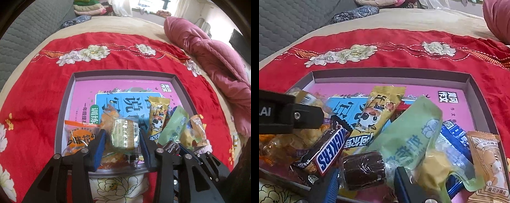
The long green pouch @ (411, 134) appears at a camera distance of 5.4 in.
Checking the yellow cow-print packet @ (372, 112) against the dark chocolate roll @ (364, 169), the farther from the camera turns out to be the yellow cow-print packet.
The camera sees point (393, 108) at a depth of 6.3 in.
